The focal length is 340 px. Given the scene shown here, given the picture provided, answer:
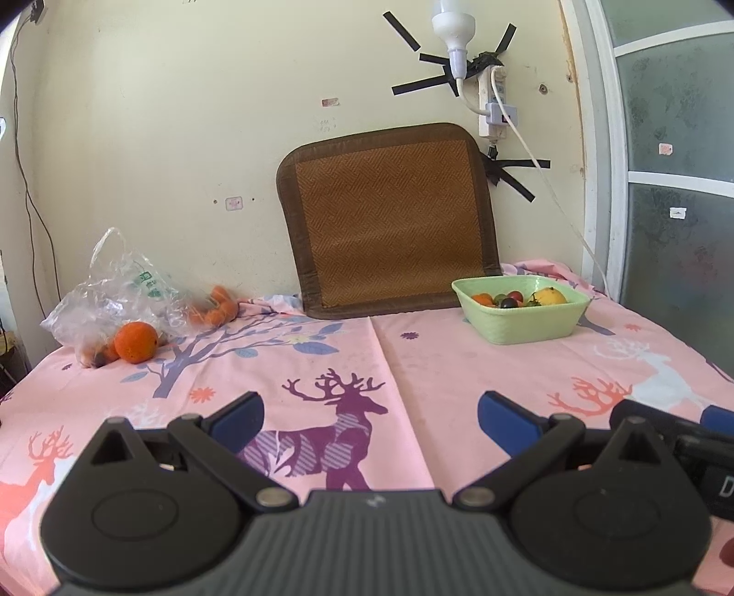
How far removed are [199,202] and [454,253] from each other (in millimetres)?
513

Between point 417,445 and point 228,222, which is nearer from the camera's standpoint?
point 417,445

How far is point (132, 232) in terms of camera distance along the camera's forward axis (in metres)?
0.578

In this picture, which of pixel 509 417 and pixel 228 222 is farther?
pixel 228 222

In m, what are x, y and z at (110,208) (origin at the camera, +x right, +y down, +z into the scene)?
(-0.575, -0.232, 0.550)

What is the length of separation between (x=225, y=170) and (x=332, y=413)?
511mm

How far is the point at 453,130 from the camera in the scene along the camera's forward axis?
57.2 centimetres

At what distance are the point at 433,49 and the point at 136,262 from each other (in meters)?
0.704

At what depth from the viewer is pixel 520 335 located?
1.351 ft

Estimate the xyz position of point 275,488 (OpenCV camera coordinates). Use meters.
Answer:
(-0.021, 0.036, 0.063)

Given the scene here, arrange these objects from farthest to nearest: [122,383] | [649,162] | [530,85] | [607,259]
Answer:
[607,259], [530,85], [649,162], [122,383]

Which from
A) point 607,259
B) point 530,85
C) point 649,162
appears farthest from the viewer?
point 607,259

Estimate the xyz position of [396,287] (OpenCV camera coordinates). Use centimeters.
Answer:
(4.0, -5.2, 64.5)

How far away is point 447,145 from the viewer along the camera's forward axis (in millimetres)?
578

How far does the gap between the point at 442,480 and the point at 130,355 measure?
18.26 inches

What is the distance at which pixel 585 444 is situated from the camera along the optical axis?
78mm

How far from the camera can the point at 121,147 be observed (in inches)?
20.11

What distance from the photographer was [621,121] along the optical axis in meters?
0.473

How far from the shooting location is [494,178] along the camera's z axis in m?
0.622

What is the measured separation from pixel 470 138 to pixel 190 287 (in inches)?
25.05

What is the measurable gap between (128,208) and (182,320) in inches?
12.25

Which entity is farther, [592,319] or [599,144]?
[599,144]

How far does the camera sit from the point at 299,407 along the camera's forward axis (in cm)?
32.7
